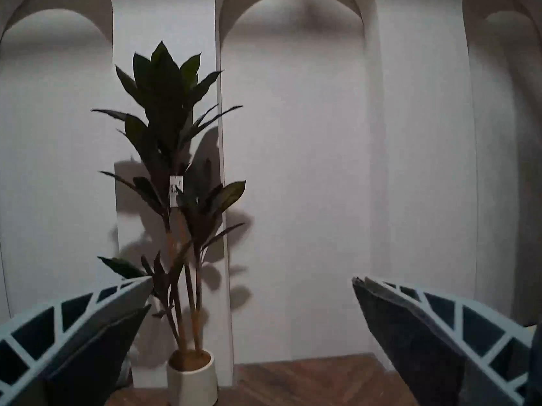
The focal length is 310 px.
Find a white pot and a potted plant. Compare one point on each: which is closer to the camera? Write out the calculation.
White pot: at (190, 389), depth ≈ 125.6 cm
Potted plant: at (168, 89), depth ≈ 112.3 cm
Comparison: 112.3 < 125.6
Answer: potted plant
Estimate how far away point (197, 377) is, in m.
1.264
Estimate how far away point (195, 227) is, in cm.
133.0
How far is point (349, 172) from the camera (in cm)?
166.7
